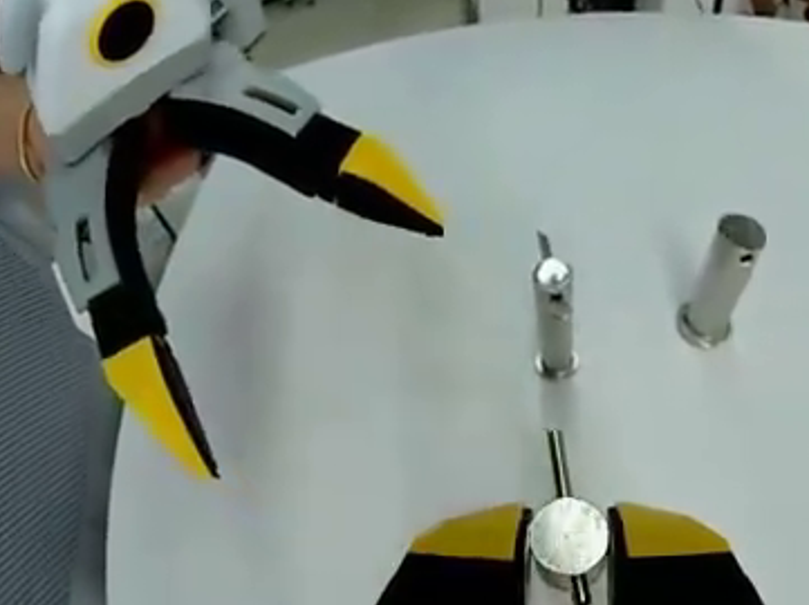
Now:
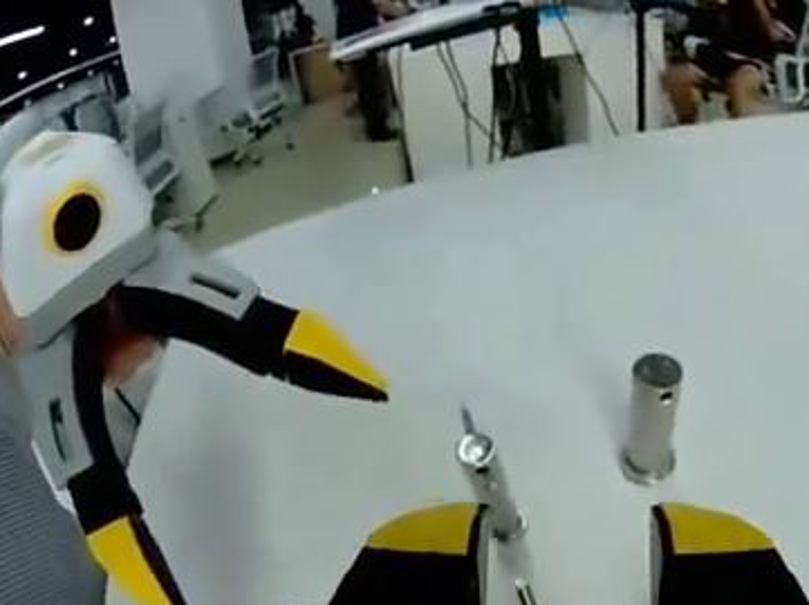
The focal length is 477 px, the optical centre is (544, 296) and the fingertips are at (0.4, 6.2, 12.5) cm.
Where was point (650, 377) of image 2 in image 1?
[734, 236]
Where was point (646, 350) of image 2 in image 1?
[730, 211]
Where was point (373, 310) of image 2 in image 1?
[435, 141]
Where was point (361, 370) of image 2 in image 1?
[419, 201]
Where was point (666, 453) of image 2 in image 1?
[724, 323]
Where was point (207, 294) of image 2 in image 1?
[262, 108]
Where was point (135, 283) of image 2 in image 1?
[184, 95]
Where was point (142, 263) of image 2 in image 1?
[193, 74]
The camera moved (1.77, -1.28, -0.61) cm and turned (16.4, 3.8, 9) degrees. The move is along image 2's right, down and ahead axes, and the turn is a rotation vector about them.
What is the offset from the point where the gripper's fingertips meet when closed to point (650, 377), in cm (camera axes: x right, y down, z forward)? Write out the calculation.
In image 1: (734, 236)
Lens distortion: too large to triangulate
Depth: about 17.0 cm
Right of the camera: about 3.9 cm
Down from the camera: about 3.0 cm
Offset = (right, down, depth) - fingertips = (3.9, 3.0, 17.0) - (0.4, 6.2, 12.5) = (3.5, -3.2, 4.5) cm
Would closing now pinch that exact spot? no
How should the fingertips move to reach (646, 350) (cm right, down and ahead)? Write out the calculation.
In image 1: (730, 211)
Lens distortion: too large to triangulate
Depth: about 27.0 cm
Right of the camera: about 5.9 cm
Down from the camera: about 3.2 cm
Offset = (right, down, depth) - fingertips = (5.9, 3.2, 27.0) - (0.4, 6.2, 12.5) = (5.5, -3.0, 14.5) cm
Would closing now pinch that exact spot? no
